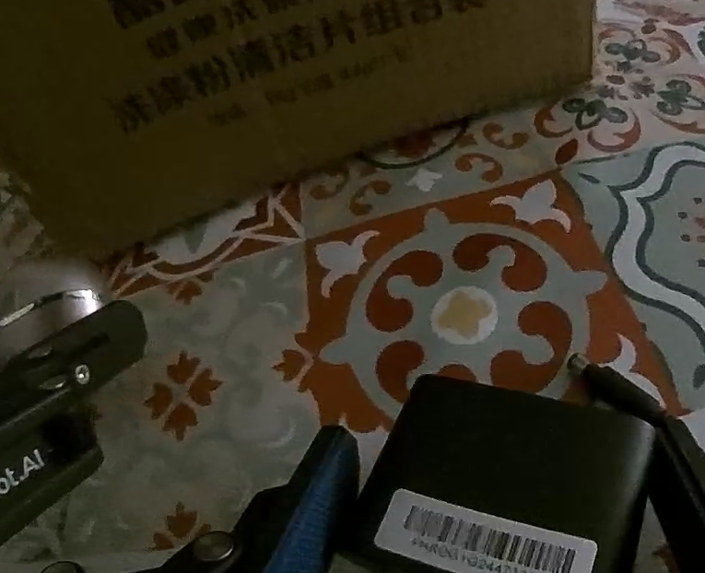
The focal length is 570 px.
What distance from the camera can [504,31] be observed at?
0.605 feet

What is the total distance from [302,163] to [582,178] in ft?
0.337

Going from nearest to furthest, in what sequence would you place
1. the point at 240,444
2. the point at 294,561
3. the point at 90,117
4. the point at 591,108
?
the point at 294,561 → the point at 240,444 → the point at 90,117 → the point at 591,108

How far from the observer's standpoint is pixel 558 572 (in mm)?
77

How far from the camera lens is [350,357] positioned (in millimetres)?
163

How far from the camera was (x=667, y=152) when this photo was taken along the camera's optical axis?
179 millimetres

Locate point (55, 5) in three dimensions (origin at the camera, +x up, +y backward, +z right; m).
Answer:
(0.085, -0.146, -0.100)

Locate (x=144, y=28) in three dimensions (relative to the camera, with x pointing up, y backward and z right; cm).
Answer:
(8.0, -16.0, -7.1)

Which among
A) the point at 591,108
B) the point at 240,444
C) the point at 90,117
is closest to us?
the point at 240,444

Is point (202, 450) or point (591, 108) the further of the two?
point (591, 108)

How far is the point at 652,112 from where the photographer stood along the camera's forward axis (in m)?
0.194

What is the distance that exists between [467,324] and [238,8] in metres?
0.121

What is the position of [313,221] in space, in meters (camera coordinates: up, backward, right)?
(0.023, -0.205, -0.014)

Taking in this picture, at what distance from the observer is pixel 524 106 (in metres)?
0.215

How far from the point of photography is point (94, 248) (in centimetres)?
21.6

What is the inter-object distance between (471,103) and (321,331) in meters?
0.104

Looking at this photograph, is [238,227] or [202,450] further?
[238,227]

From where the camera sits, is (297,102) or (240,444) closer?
(240,444)

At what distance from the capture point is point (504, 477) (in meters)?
0.092

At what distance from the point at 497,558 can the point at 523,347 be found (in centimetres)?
7.6

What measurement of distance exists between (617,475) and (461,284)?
0.090 meters

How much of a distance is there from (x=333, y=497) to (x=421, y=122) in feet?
0.495

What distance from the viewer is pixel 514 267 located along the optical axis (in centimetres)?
16.6
